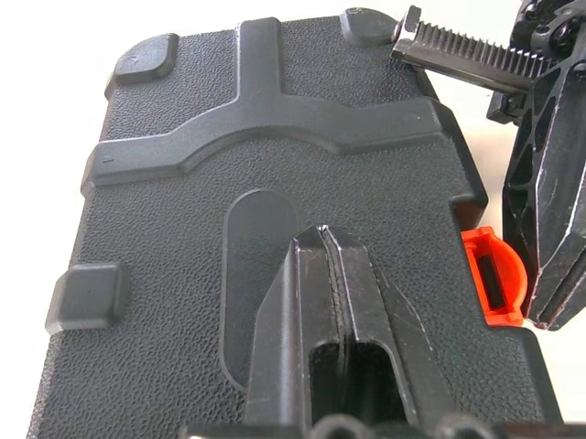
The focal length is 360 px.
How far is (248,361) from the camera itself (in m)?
0.079

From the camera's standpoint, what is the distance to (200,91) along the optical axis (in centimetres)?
12.0

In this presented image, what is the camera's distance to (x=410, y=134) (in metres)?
0.102

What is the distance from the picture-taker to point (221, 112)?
112 mm

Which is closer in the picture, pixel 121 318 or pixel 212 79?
pixel 121 318

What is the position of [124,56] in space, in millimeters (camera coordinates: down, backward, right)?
(-61, -132, -62)

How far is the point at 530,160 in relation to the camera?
0.105 m

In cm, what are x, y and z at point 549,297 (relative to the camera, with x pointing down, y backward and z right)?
(2.0, -9.3, 6.7)

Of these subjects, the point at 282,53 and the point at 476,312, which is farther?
the point at 282,53

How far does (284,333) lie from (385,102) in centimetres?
8.1

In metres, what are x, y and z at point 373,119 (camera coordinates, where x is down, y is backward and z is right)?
(-0.030, -0.106, 0.023)

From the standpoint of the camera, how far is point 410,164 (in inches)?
3.97

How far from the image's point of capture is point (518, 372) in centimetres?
7.5

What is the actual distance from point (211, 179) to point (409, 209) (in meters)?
0.056

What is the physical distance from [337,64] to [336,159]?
0.038 meters

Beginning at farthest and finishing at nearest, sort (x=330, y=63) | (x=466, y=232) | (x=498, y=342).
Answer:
(x=330, y=63), (x=466, y=232), (x=498, y=342)

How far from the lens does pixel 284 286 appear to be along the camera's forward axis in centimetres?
7.3

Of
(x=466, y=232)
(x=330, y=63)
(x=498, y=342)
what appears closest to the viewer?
(x=498, y=342)

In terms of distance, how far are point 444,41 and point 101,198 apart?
11.5 cm

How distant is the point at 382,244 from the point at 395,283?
11 mm

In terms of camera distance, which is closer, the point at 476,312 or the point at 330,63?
the point at 476,312

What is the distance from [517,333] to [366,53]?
9.5cm

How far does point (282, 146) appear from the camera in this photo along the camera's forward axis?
107mm
